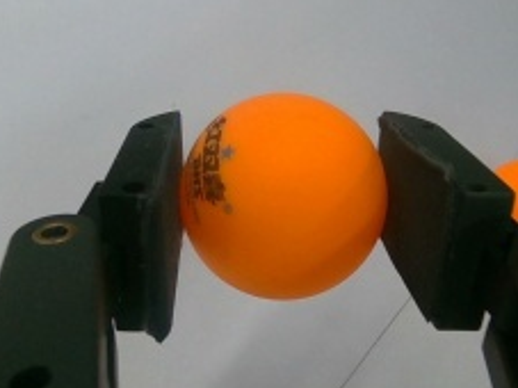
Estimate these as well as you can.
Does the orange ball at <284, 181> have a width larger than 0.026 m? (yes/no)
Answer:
Yes.
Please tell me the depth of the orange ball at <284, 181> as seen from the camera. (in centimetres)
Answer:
The depth is 8.9 cm.
